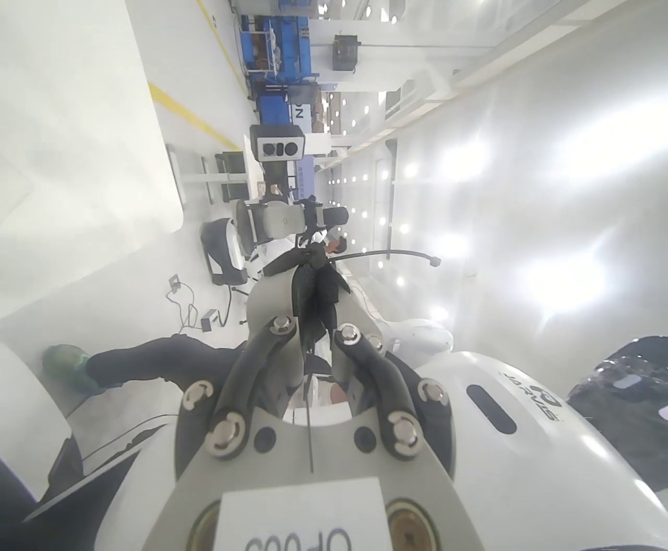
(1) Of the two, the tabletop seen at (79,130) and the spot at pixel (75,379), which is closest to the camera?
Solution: tabletop seen at (79,130)
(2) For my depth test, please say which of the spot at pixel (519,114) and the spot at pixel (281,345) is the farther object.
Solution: spot at pixel (519,114)
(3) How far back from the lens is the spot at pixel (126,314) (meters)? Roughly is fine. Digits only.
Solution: 1.2
